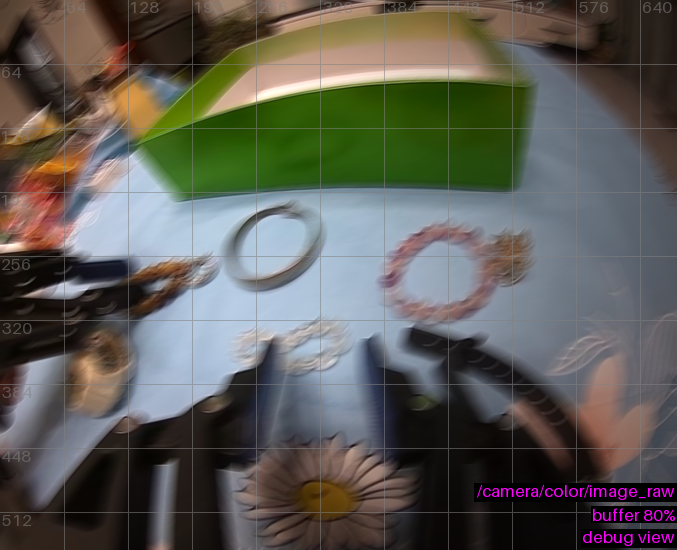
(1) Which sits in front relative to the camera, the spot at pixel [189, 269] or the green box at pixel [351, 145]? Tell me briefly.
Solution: The green box at pixel [351, 145] is closer.
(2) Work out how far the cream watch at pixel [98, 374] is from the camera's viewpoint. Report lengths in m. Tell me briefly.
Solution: It's roughly 0.125 m from the lens.
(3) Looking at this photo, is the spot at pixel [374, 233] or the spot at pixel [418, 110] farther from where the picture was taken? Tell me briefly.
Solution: The spot at pixel [374, 233] is farther.
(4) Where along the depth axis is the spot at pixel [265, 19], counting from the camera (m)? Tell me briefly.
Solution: About 1.287 m from the camera.
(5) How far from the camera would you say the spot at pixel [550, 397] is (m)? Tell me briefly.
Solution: I'd estimate 0.085 m.
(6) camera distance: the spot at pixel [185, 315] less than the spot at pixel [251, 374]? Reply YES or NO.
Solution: NO
